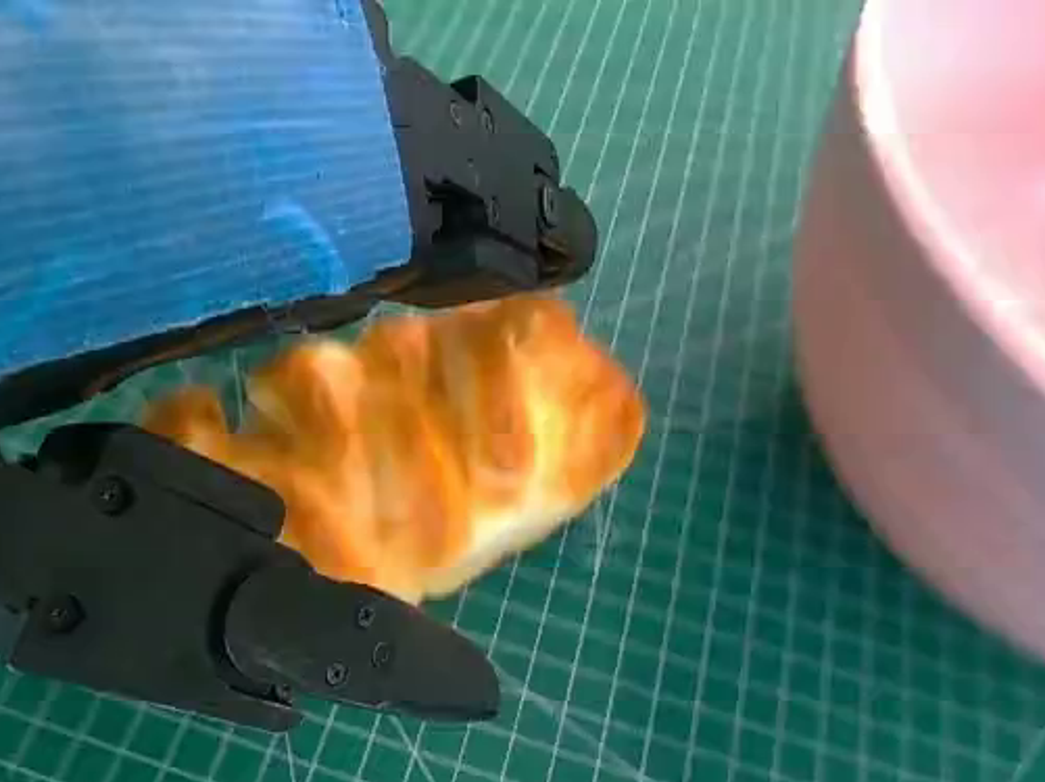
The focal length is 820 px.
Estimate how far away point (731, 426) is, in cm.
22.5
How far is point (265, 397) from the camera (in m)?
0.169
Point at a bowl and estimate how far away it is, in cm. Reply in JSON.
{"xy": [945, 303], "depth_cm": 12.4}
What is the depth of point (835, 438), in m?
0.174
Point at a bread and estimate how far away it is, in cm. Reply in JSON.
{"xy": [426, 447], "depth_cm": 16.3}
